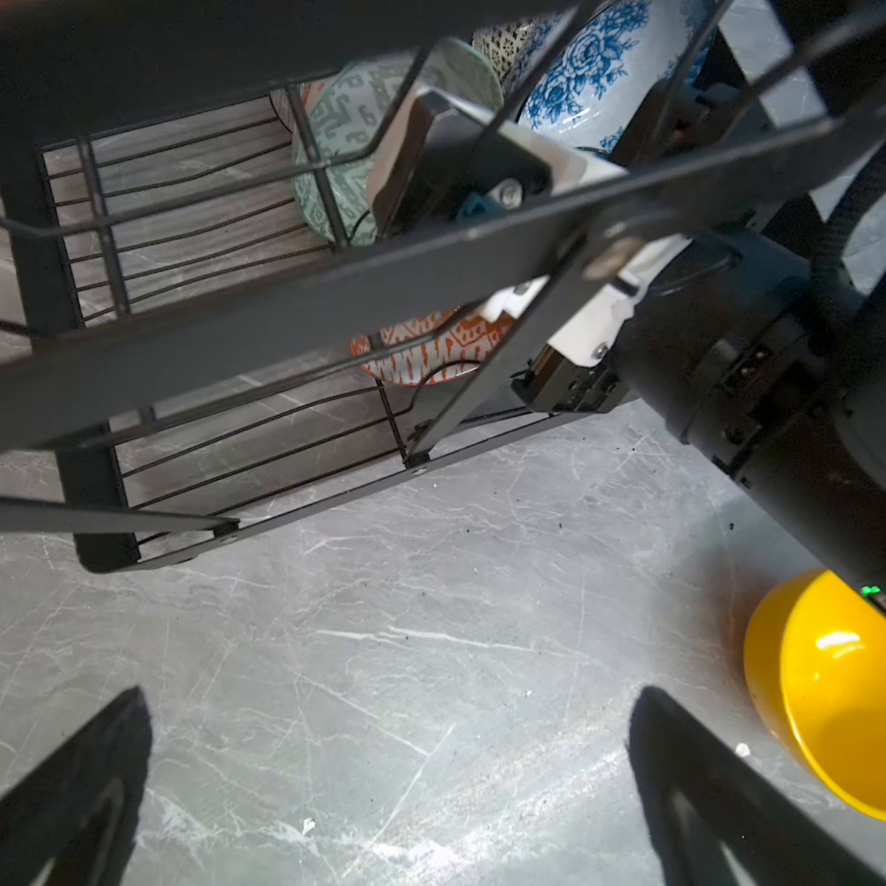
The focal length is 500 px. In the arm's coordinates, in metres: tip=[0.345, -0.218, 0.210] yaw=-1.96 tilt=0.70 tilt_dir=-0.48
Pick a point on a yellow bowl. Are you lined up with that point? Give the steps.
Yellow bowl: pixel (871, 696)
Where the gripper would land if lowered straight down: (364, 615)
Gap right in the picture: about 0.285 m
Gap up in the picture: about -0.043 m
Picture right, in the arm's axes = (cos(yaw), sin(yaw)) = (cos(-1.96), sin(-1.96)) = (-0.379, -0.925)
Picture up, in the arm's axes = (-sin(yaw), cos(yaw)) = (0.925, -0.379)
Move = gap right * picture right + gap up * picture up = 0.285 * (-0.379, -0.925) + (-0.043) * (0.925, -0.379) = (-0.148, -0.247) m
Target = tip + move = (0.345, -0.218) + (-0.148, -0.247) = (0.197, -0.465) m
Length of the move = sqrt((-0.148)^2 + (-0.247)^2) = 0.288 m
Lined up (within 0.02 m)? 0.288 >= 0.02, so no
